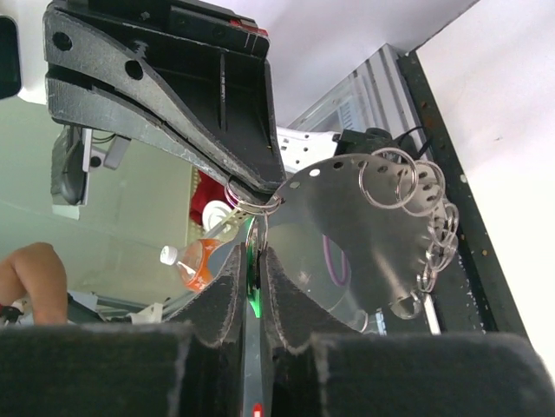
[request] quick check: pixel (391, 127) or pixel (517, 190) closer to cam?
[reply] pixel (517, 190)
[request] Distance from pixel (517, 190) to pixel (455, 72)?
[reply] 21.0 cm
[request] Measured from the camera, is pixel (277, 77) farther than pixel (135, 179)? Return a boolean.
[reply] false
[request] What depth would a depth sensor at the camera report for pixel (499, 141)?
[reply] 46.4 cm
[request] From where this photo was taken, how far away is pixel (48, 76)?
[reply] 16.3 cm
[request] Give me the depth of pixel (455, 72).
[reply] 54.6 cm
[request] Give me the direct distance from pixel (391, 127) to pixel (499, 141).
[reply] 17.2 cm
